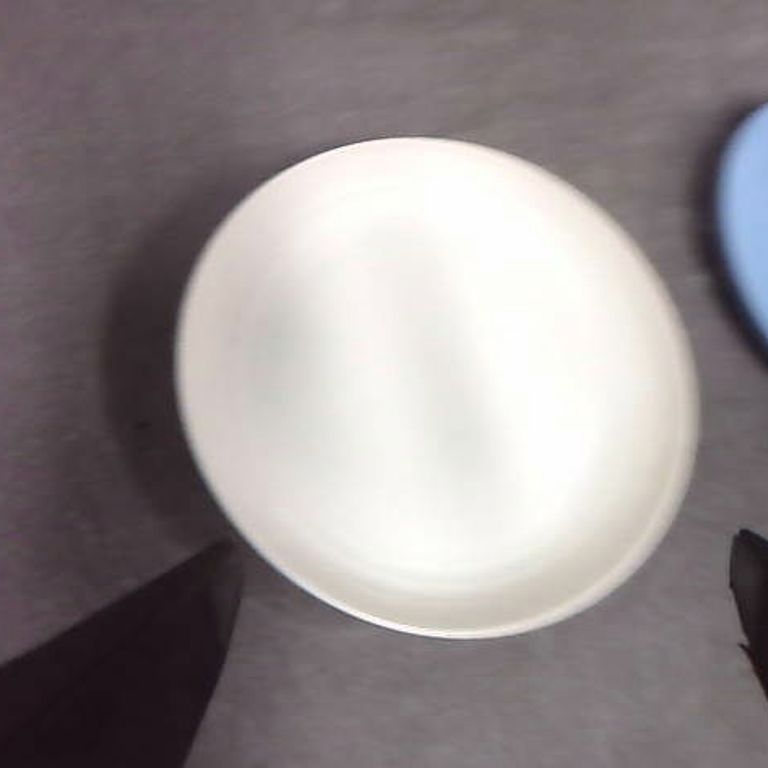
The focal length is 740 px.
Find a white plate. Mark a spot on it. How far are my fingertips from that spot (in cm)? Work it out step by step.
Where the fingertips would meet: pixel (494, 555), depth ≈ 12.3 cm
White plate: pixel (436, 386), depth ≈ 30.8 cm
Forward = object depth − fingertip depth = 30.8 − 12.3 = 18.5 cm
Right of the fingertips ≈ -2.3 cm
Down from the fingertips ≈ -2.6 cm
Straight-line distance = √(forward² + right² + down²) = √(18.5² + (-2.3)² + (-2.6)²) = 18.8 cm
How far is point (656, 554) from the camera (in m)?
0.315
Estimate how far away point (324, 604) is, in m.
0.271
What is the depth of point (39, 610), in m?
0.244
